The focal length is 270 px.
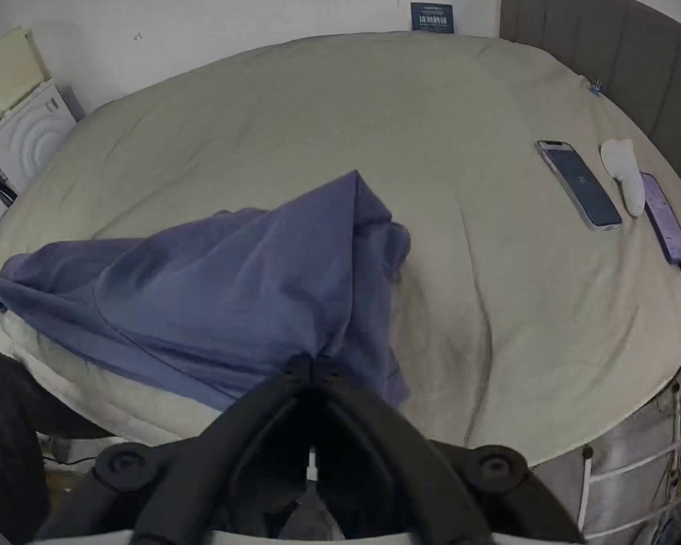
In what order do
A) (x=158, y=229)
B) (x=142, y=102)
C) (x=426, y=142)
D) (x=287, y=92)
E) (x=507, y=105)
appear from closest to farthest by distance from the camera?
(x=158, y=229), (x=426, y=142), (x=507, y=105), (x=287, y=92), (x=142, y=102)

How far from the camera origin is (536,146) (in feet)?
0.849

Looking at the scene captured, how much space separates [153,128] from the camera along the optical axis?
40.5 cm

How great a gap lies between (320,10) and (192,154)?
2.976 feet

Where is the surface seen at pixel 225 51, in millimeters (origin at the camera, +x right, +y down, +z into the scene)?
(-470, -923, 775)

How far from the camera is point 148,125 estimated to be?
0.425 metres

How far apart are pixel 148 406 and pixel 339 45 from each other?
88.0cm

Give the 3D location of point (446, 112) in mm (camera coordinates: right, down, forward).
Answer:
(152, -214, 304)

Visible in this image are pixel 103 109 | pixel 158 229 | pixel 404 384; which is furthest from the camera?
pixel 103 109

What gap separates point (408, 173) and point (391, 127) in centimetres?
9.1

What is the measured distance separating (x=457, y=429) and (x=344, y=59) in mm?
671

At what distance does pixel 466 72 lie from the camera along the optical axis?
1.235 feet

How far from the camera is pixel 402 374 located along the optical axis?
0.548 feet

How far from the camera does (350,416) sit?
0.073 m

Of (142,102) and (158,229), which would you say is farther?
(142,102)

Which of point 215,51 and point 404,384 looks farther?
point 215,51

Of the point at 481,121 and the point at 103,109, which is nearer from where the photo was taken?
the point at 481,121

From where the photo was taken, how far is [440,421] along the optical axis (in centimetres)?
15.3

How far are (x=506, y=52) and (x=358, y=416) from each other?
0.834m

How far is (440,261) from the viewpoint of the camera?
204mm

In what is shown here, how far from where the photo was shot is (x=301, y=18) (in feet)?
2.273

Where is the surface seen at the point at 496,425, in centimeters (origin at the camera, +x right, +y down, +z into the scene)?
(10.8, 10.7, 14.5)

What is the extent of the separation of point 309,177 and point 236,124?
0.196 meters
